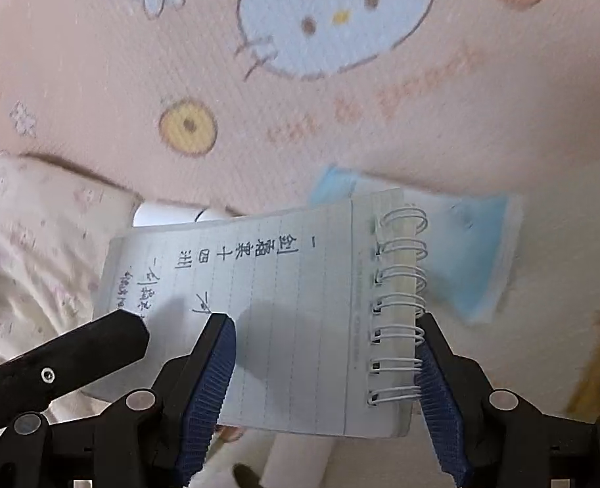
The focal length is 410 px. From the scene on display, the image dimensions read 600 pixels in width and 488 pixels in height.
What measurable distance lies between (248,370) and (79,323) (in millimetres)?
400

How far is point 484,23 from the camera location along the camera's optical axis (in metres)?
0.280

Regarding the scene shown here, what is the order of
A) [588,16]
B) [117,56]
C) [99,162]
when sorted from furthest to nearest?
1. [99,162]
2. [117,56]
3. [588,16]

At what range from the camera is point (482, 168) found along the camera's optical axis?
33.7cm

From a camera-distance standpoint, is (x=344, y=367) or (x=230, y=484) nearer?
(x=344, y=367)

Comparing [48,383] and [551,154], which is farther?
[551,154]

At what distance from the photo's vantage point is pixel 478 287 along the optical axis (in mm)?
273

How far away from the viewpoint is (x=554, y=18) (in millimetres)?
255

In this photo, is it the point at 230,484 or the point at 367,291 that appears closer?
the point at 367,291

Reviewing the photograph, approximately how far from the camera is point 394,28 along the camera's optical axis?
0.996 ft

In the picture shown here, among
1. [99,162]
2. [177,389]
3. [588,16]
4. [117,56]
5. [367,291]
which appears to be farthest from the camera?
[99,162]

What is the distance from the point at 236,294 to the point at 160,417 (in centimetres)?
5.5

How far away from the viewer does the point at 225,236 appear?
0.428ft

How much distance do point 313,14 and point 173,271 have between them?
0.272 m

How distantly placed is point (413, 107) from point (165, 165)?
0.266 meters

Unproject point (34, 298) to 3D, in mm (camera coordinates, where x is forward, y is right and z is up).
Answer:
(422, -329, -73)

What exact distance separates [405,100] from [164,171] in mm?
265

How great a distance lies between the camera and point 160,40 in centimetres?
32.9

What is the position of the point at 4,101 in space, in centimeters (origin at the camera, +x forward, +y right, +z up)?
(39.4, -38.4, 17.4)

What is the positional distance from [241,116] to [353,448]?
1.013 feet

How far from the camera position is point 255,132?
1.247 feet

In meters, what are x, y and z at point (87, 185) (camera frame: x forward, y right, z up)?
(0.468, -0.274, 0.072)

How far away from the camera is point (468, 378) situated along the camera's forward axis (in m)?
0.081
